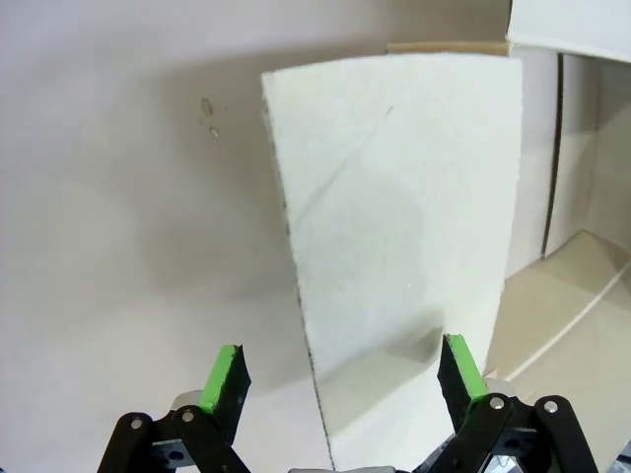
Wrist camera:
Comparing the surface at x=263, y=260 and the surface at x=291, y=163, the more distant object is the surface at x=263, y=260.
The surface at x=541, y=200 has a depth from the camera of 34.1 cm.
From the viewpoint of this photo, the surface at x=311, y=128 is 8.6 cm away.
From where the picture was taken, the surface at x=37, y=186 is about 15.3 cm away.
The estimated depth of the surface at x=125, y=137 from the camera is 16.6 cm.
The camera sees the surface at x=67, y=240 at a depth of 17.2 cm.
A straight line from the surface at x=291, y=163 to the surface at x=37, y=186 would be 16.1 cm long.
